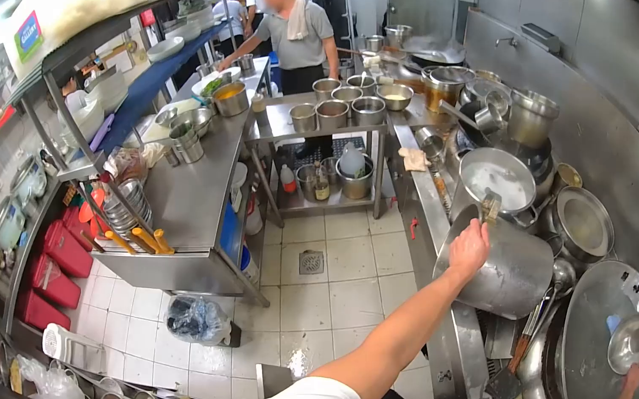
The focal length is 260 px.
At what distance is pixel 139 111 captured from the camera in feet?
2.400

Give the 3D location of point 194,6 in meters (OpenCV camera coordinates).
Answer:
(-0.852, -1.250, 1.224)

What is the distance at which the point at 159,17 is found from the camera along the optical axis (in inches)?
81.18

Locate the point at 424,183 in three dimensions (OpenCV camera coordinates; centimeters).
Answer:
(38.9, -5.8, 92.2)

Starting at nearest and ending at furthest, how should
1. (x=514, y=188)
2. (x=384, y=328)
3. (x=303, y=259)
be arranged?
(x=384, y=328) < (x=514, y=188) < (x=303, y=259)

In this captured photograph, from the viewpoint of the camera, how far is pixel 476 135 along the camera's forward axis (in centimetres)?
88.7

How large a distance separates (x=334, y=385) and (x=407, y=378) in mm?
1290

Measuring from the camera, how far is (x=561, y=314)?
0.454 meters

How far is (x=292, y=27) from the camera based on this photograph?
139.7 centimetres

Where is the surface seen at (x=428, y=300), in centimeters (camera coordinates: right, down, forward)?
(16.3, 15.6, 35.5)

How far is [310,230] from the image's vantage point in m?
1.792

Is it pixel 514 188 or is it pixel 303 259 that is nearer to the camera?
pixel 514 188

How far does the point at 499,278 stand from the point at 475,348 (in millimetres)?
257

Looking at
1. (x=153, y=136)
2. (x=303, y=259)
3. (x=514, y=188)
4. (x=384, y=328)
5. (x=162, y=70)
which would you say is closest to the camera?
(x=384, y=328)

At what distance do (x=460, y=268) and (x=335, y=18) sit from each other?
8.980 feet

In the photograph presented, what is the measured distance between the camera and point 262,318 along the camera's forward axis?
1.441 meters

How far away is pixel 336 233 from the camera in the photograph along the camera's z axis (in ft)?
5.822

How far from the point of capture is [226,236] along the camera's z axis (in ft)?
3.760

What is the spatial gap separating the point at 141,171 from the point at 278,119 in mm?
2407

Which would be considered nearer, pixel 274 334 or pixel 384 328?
pixel 384 328

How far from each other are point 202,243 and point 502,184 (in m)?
1.014

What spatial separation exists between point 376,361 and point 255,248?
4.607ft
